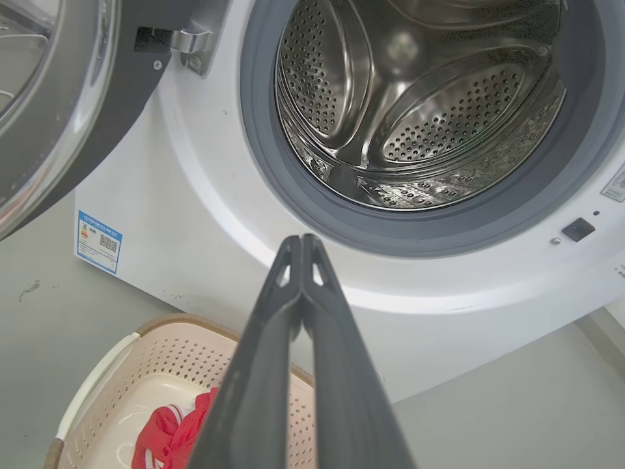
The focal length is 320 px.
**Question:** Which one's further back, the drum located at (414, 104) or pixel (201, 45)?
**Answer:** drum located at (414, 104)

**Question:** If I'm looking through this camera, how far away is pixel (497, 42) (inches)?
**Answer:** 22.0

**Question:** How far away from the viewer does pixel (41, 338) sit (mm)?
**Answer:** 444

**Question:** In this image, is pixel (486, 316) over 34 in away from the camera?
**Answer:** no

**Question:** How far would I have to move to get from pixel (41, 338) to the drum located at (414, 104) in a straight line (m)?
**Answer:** 0.752

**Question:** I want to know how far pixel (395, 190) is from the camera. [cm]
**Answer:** 71.8

